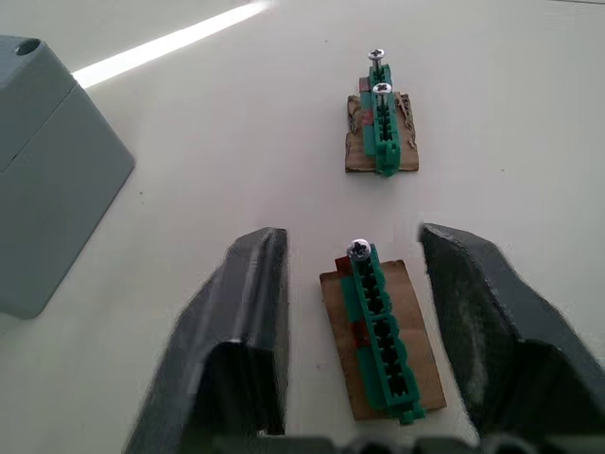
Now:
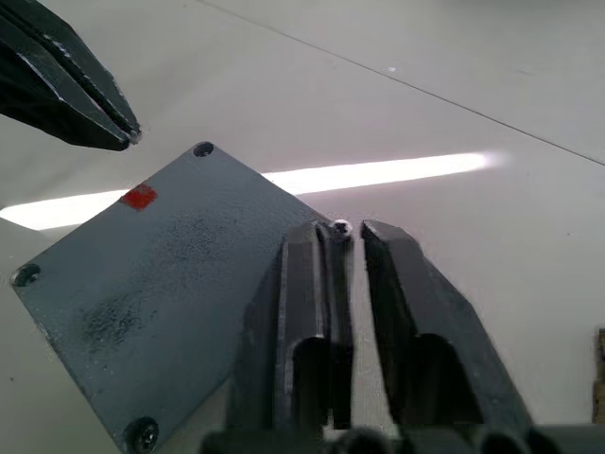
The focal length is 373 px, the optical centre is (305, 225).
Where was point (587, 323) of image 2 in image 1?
[332, 93]
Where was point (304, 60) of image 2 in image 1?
out of view
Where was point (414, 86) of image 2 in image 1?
out of view
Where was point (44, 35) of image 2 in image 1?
out of view
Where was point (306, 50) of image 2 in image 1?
out of view
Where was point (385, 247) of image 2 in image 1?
on the gripper
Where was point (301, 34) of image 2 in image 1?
out of view
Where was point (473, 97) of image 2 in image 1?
out of view
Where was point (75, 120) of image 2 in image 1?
out of view
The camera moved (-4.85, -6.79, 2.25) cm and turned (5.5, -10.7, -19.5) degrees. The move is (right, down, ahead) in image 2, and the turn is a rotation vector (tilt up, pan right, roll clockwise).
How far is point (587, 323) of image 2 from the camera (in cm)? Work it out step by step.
In image 1: (332, 93)
Lens distortion: small
Corrected for the turn = (332, 93) rotated by (-5.5, 10.7, 19.5) degrees = (439, 155)
Parallax in y = 155 - 323 = -168 px
Pixels from centre = 155 - 225 = -70 px
Depth = (focal length * move down - pixels from centre * move ahead) / parallax = (373 * (-6.79) - (-70) * 2.25) / (-168) = (-2532.67 - (-157.5)) / (-168) = -2375.17 / (-168) = 14.1 cm
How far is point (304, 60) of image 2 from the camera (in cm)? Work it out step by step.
In image 1: out of view, so can't triangulate
Estimated depth: about 26.3 cm
